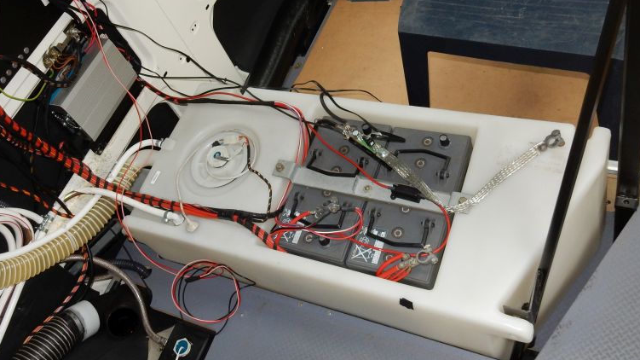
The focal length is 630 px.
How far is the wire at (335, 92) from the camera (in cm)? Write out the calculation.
Endpoints: (294, 84), (383, 100)
Actual span ≈ 21.6 cm
Span in pixels = √((383 − 294)² + (100 − 84)²) = 90 px
Distance = focal length × actual span / span in pixels = 630 × 21.6 / 90 = 151.2 cm
